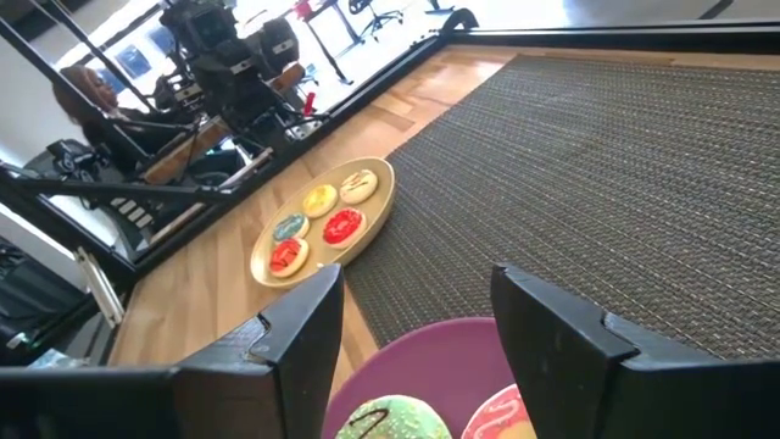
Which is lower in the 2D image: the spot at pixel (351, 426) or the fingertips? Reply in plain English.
The spot at pixel (351, 426) is lower in the 2D image.

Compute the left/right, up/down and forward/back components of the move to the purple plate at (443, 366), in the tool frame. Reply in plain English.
The hand-frame displacement from the fingertips to the purple plate at (443, 366) is 23 millimetres right, 115 millimetres down and 102 millimetres forward.

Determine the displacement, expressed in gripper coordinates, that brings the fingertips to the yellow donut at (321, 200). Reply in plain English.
In the end effector's own frame, reaching the yellow donut at (321, 200) takes a move of 96 millimetres left, 96 millimetres down and 381 millimetres forward.

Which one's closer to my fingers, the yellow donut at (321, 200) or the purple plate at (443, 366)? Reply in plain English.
It would be the purple plate.

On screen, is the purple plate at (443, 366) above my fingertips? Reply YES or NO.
NO.

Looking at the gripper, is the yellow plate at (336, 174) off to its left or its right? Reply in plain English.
The yellow plate at (336, 174)? left.

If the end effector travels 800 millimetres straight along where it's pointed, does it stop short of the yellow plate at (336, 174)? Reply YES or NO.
NO

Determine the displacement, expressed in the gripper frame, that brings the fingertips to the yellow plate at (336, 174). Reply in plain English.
The gripper should go 79 millimetres left, 72 millimetres down and 415 millimetres forward.

